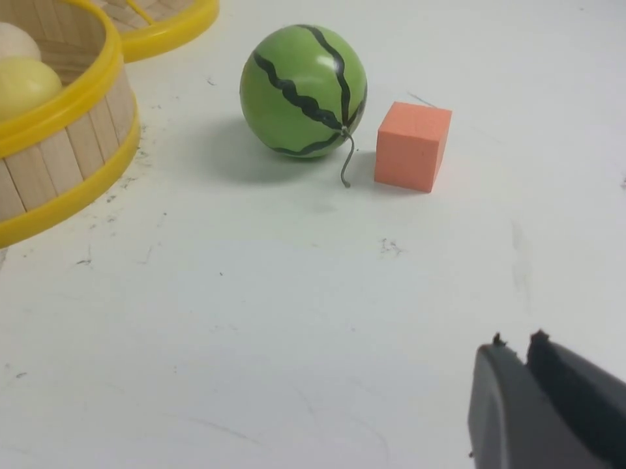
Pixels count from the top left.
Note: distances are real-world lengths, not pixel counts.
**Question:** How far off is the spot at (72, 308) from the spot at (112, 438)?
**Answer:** The estimated distance from the spot at (72, 308) to the spot at (112, 438) is 3.1 inches.

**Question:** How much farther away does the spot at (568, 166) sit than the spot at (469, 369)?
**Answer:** Measured from the camera, the spot at (568, 166) sits behind the spot at (469, 369) by 4.6 inches.

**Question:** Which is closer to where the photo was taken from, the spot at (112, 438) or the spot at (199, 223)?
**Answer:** Comparing how far the spot at (112, 438) and the spot at (199, 223) are from the camera, the nearer is the spot at (112, 438).

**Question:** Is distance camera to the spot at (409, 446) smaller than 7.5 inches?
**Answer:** Nope

